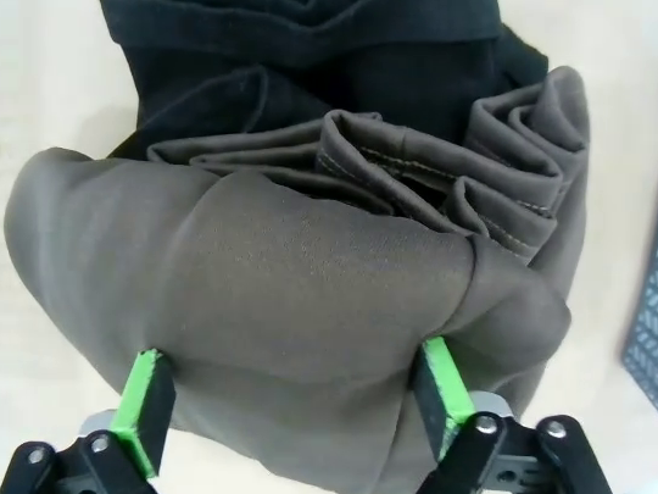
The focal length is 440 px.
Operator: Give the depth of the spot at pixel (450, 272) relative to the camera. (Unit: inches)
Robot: Roughly 4.6 inches.
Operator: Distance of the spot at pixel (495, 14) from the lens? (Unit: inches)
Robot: Roughly 6.0 inches.
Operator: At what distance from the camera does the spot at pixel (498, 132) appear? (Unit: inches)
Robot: That's 6.3 inches.
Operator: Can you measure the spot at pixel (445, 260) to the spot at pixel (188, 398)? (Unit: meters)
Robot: 0.101 meters or so.
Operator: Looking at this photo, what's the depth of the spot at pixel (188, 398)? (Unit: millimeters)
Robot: 148 millimeters or so.
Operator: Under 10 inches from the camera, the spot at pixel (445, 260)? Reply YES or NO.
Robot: YES
